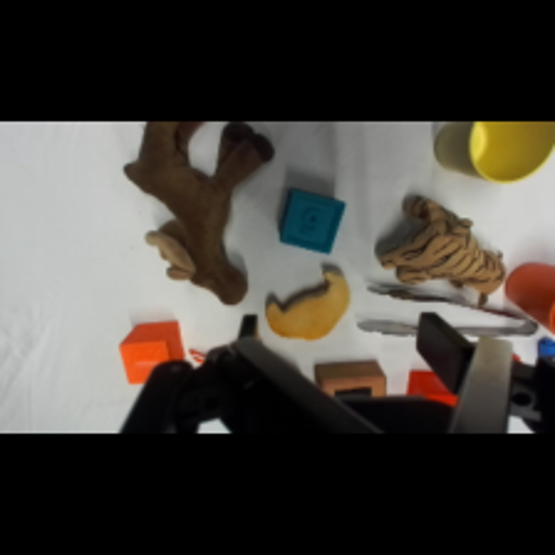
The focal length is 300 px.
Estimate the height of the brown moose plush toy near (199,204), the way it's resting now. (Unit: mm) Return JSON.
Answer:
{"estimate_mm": 65}
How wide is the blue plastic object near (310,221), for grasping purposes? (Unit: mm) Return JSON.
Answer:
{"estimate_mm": 57}
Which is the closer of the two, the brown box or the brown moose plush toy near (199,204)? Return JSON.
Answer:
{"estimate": "brown moose plush toy"}
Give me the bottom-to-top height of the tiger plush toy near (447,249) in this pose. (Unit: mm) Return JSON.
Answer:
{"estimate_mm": 77}
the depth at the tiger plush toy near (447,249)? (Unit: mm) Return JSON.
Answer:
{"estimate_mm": 304}
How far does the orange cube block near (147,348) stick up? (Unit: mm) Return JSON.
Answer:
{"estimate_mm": 53}
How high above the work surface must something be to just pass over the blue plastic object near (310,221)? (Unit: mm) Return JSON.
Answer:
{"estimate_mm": 49}
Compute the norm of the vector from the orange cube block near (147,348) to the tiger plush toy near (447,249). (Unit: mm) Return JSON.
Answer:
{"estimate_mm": 347}
